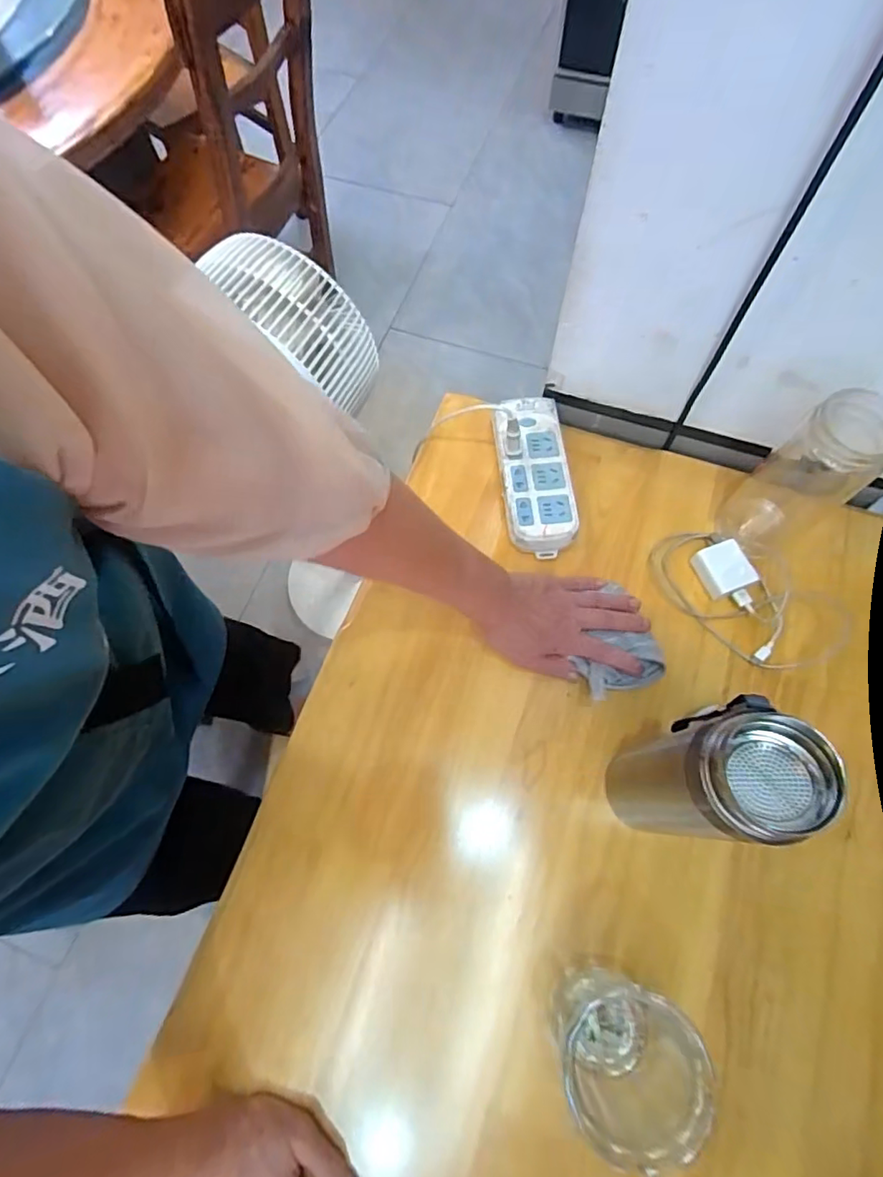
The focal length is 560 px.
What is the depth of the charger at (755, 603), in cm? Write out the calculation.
Edges: (657, 543), (832, 657)
Actual size ≈ 21.4 cm
Apparent size = √((832 - 657)² + (657 - 543)²) = 209 px
Depth = focal length × actual size / apparent size = 560 × 21.4 / 209 = 57.3 cm
